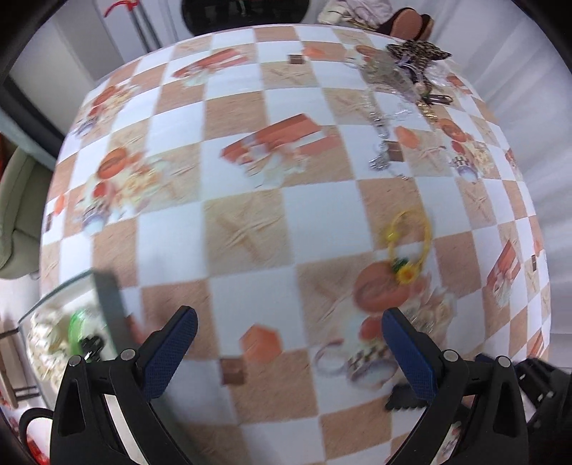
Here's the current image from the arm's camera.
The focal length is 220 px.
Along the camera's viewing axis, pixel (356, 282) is 17 centimeters out.
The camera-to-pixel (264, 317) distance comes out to 16 centimeters.
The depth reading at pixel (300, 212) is 18 centimeters.
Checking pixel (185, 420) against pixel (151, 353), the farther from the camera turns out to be pixel (185, 420).
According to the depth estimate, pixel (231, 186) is 18 centimeters from the camera.
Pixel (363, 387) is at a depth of 15 centimeters.
